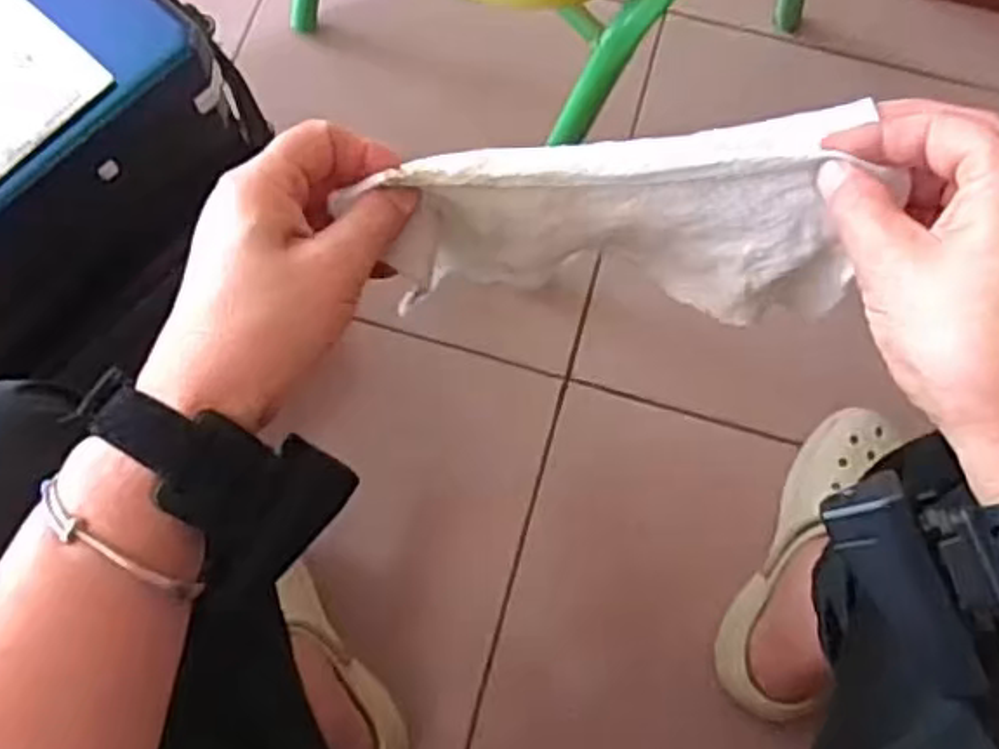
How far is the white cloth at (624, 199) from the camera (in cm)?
40.8
